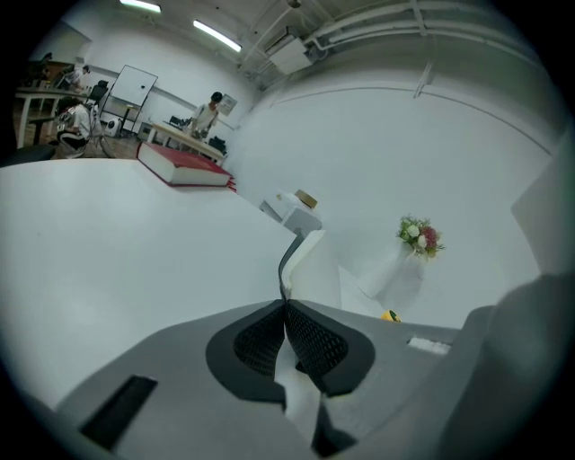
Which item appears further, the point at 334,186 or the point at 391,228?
the point at 334,186

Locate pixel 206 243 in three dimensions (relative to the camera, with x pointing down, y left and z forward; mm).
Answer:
(19, 126, 195)

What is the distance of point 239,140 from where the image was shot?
3071 mm

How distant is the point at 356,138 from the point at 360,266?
0.921 meters

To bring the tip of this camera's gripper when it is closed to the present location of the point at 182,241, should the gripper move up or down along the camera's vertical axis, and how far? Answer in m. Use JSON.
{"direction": "up", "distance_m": 0.040}

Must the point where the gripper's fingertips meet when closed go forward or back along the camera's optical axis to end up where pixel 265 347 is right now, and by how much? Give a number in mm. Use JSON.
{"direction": "back", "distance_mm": 34}

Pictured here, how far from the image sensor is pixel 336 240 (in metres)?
0.793

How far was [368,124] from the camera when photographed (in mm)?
787

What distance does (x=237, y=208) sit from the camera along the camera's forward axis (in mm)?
395

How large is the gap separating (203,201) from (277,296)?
27.6 centimetres

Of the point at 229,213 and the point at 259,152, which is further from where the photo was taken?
the point at 259,152

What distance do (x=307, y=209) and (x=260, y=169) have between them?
1.313m

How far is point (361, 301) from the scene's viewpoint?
1.215 ft

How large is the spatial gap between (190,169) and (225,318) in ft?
1.166

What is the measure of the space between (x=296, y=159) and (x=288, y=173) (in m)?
0.173

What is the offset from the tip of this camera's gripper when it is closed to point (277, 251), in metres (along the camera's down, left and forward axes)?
(-0.006, 0.031, 0.218)

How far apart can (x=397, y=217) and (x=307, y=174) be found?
0.774m

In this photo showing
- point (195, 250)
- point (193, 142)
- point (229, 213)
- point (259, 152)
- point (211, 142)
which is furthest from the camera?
point (211, 142)

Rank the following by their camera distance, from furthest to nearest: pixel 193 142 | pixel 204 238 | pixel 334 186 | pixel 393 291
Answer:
pixel 193 142 → pixel 334 186 → pixel 393 291 → pixel 204 238

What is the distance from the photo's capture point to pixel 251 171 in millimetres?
1941

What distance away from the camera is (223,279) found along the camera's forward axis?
16.3cm

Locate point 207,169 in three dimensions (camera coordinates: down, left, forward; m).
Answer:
(-0.194, 0.242, 0.364)

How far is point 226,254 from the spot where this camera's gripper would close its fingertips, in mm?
142

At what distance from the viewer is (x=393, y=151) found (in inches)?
25.19

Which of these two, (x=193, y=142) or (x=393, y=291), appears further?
(x=193, y=142)

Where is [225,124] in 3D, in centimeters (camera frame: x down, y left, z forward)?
(-357.6, 203.9, 358.7)

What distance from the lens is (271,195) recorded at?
823 millimetres
